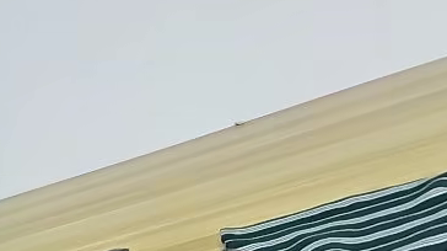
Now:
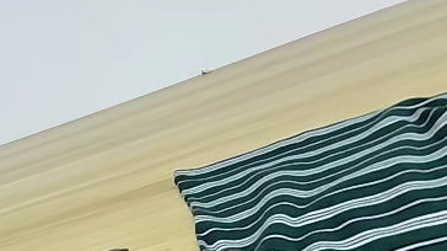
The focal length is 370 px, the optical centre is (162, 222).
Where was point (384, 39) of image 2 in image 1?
[422, 102]
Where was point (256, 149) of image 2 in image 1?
[299, 211]
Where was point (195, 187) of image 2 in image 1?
[243, 247]
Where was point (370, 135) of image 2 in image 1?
[417, 206]
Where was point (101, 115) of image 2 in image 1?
[139, 161]
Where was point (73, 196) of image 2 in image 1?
[119, 246]
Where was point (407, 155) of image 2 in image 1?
out of view
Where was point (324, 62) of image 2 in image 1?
[362, 122]
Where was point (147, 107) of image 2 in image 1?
[186, 157]
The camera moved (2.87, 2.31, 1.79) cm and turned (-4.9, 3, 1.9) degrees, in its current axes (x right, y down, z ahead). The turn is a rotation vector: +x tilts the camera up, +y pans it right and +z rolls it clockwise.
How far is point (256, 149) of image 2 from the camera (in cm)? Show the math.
Match in image 1: (299, 211)
Lens distortion: small
With the camera's turn undone = (299, 211) rotated by (4.9, -3, -1.9) degrees = (277, 175)
Disparity in y = 175 − 149 = 26 px
Pixels from centre = 175 − 222 = -47 px
Depth = (focal length × move down − pixels from centre × move ahead) / disparity = (370 × 2.31 − (-47) × 1.79) / 26 = (854.7 − (-84.13)) / 26 = 938.83 / 26 = 36.1 cm
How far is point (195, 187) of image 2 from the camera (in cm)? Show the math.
Match in image 1: (243, 247)
Lens distortion: small
With the camera's turn undone = (243, 247) rotated by (4.9, -3, -1.9) degrees = (223, 213)
Disparity in x = 223 − 195 = 28 px
Pixels from centre = 223 − 162 = 61 px
Depth = (focal length × move right − pixels from centre × move ahead) / disparity = (370 × 2.87 − 61 × 1.79) / 28 = (1061.9 − 109.19) / 28 = 952.71 / 28 = 34.0 cm
